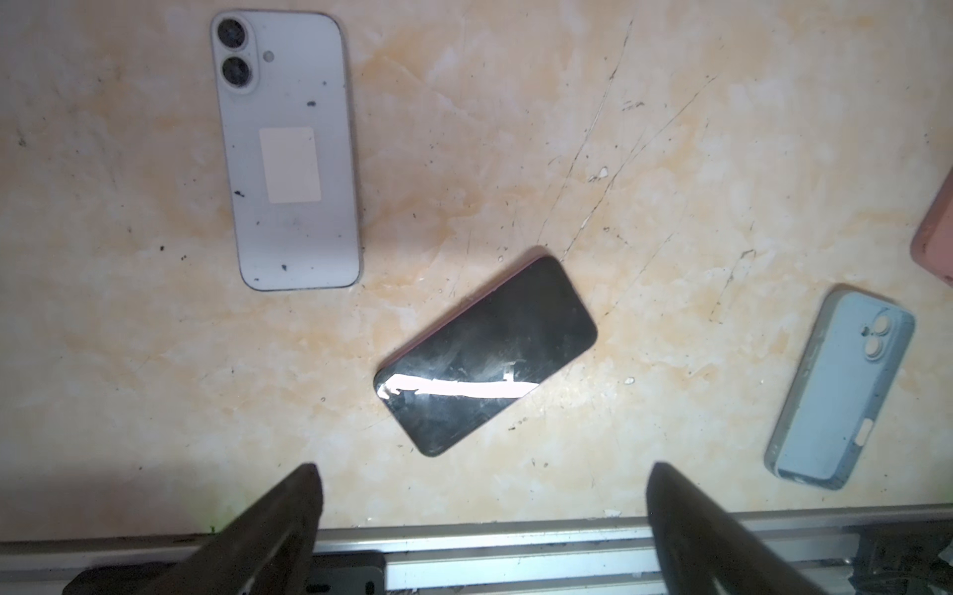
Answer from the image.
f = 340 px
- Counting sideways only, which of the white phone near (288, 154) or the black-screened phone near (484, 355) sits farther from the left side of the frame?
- The black-screened phone.
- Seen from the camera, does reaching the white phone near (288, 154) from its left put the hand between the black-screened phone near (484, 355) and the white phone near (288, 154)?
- No.
